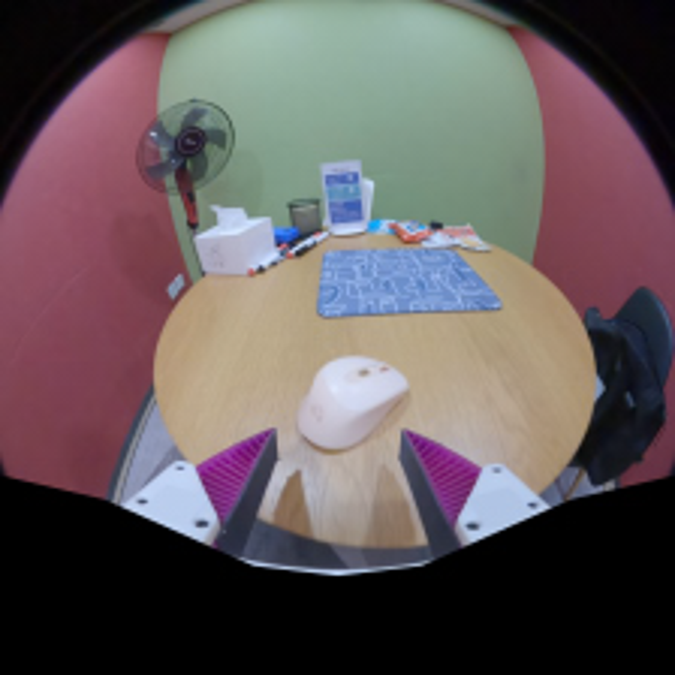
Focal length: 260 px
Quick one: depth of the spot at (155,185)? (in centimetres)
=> Somewhere near 72.5 centimetres.
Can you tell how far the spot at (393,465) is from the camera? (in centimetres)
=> 20.3 centimetres or so.
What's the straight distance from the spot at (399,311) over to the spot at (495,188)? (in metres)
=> Straight line: 1.451 metres.
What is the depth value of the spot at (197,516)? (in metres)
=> Estimated at 0.063 metres.
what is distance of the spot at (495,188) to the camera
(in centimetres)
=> Close to 117.3 centimetres.
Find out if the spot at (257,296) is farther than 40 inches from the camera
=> No.
